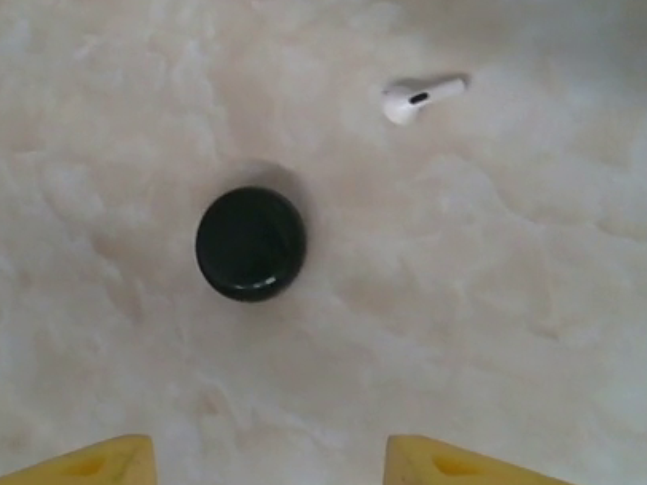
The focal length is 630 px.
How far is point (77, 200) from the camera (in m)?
0.320
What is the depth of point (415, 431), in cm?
24.7
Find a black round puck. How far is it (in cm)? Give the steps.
Position in the image: (252, 243)
Edges: (210, 284), (291, 203)
Size in the image = sqrt((291 - 210)^2 + (284 - 203)^2) = 115 px
Actual size ≈ 4.9 cm
Distance = focal length * actual size / size in the image = 630 * 4.9 / 115 = 26.8 cm
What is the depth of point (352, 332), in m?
0.260
